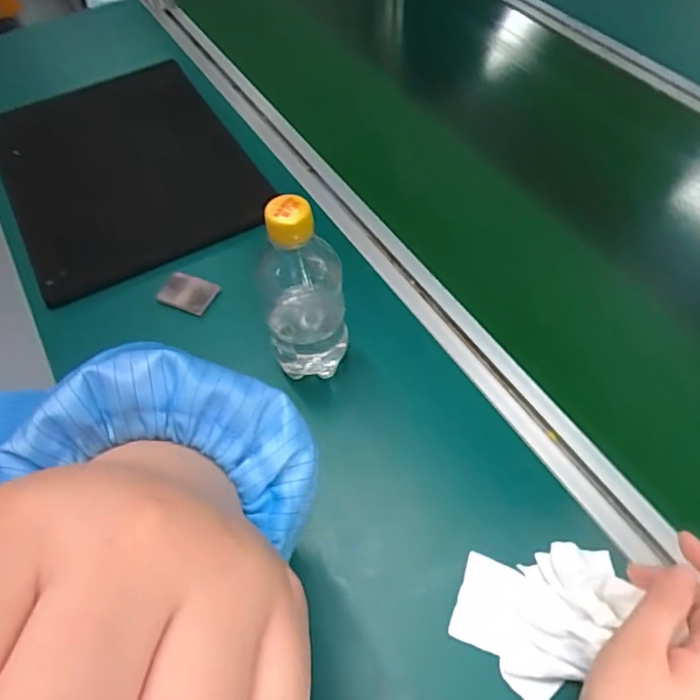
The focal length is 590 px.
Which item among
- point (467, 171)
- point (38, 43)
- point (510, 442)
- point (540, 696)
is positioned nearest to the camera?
point (540, 696)

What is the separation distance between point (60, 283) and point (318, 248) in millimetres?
292

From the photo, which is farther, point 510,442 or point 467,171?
point 467,171

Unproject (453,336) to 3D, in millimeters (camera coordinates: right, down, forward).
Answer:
(89, -12, 506)

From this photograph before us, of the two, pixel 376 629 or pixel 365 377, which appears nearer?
pixel 376 629

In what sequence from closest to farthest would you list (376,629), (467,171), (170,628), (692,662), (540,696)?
(170,628) < (692,662) < (540,696) < (376,629) < (467,171)

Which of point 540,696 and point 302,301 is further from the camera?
point 302,301

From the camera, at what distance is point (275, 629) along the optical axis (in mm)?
118

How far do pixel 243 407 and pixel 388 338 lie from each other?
305mm

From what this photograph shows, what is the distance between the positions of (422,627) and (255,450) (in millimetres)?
238

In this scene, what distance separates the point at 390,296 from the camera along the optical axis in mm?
504

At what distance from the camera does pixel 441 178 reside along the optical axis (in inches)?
45.27

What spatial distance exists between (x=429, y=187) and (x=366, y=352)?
0.77 m

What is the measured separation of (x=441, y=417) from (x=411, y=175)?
0.83m

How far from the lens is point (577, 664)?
0.34 m

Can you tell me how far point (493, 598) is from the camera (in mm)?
377

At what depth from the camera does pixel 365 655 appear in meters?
0.37

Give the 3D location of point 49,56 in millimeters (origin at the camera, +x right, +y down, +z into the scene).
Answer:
(-478, -467, 938)

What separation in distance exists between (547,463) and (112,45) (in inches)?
33.42

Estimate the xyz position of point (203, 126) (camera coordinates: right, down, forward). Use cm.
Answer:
(-15.6, -23.8, 62.7)

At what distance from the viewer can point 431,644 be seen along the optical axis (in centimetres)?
36.9

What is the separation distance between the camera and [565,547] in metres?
0.39

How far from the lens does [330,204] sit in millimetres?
606
